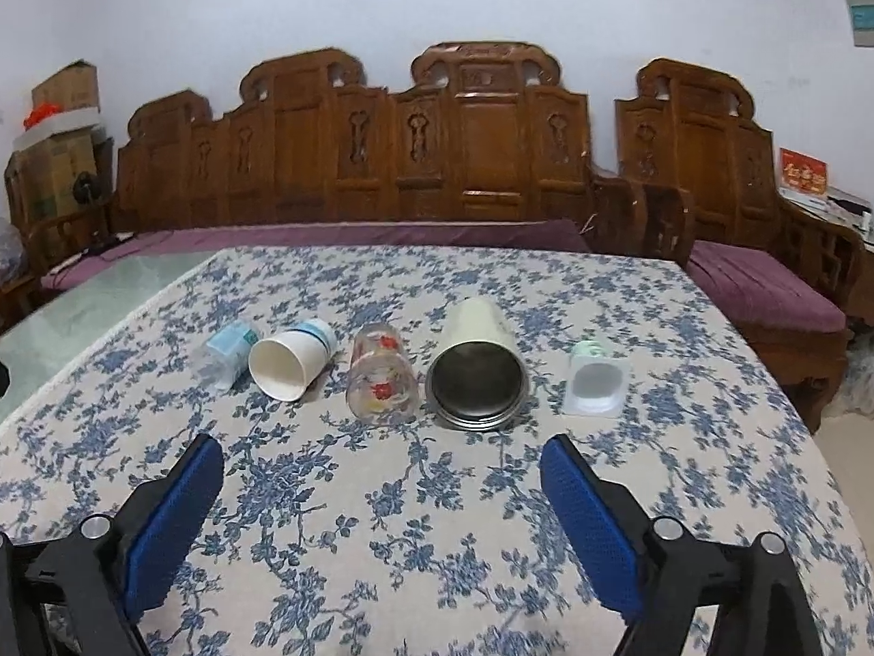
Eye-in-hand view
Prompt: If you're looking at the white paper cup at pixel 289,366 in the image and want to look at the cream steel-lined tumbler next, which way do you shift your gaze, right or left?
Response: right

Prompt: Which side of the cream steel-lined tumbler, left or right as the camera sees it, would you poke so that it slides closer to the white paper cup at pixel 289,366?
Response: right

